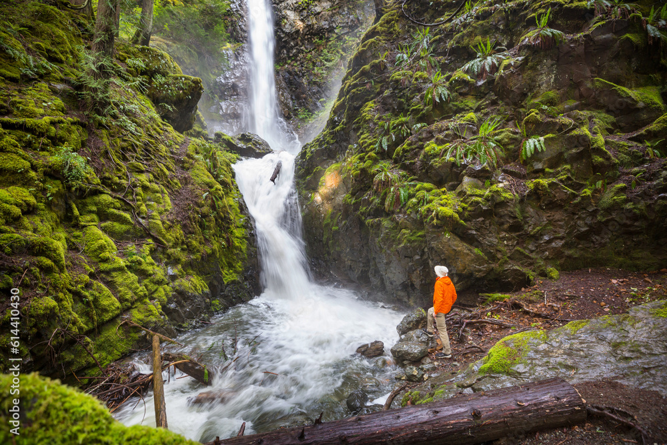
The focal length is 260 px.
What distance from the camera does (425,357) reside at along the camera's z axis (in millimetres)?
4812

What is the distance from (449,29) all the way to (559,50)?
146 inches

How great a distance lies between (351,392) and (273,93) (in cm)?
2187

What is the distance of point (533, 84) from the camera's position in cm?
662

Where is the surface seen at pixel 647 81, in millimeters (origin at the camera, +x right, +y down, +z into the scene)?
(7109, -3203, 5879)

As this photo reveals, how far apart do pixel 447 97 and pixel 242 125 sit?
51.3 ft

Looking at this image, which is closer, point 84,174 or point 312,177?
point 84,174

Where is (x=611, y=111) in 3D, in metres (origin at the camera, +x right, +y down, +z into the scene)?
(6.43, -2.57, 5.99)

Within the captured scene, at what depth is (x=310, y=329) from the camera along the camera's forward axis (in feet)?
22.8

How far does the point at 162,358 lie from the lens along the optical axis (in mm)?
3637

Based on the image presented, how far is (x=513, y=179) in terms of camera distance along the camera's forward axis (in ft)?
20.4

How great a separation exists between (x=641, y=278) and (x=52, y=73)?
12.2 metres

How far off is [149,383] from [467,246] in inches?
259

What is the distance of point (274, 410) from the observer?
414cm

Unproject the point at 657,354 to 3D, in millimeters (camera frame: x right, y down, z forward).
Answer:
(3753, 1531, 3008)

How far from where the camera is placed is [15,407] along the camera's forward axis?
85cm

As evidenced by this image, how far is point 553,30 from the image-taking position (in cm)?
643

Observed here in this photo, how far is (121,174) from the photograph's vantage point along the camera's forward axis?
5.89 meters

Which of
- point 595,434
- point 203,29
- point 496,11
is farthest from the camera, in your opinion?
point 203,29

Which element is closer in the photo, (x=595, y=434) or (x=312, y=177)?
(x=595, y=434)

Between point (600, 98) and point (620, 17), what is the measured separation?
186cm

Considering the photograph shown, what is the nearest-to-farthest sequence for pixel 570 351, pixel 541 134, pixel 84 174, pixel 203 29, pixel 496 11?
pixel 570 351 < pixel 84 174 < pixel 541 134 < pixel 496 11 < pixel 203 29

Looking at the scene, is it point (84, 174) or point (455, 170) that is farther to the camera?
point (455, 170)
